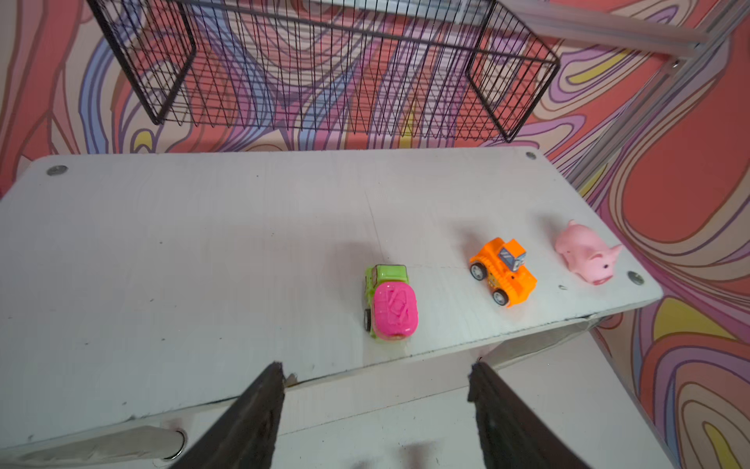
Check whether the pink pig lies right of the TCP. yes
From the tips of the fingers, how far forward along the approach axis is the pink-green car at column 390, row 302? Report lengths in millimetres. 52 mm
Side of the orange car at column 503, row 272 with respect to the end effector: left or right? right
How far should I advance the hand so its fingertips are level with the orange car at column 503, row 272? Report lengths in millimetres. 92 mm
The pink pig: still ahead of the fingertips after they advance 50 mm in the direction they face? yes
What's the horizontal offset of the pink-green car at column 390, row 302 from the tool tip in this view? Report lengths in millimetres. 8 mm right
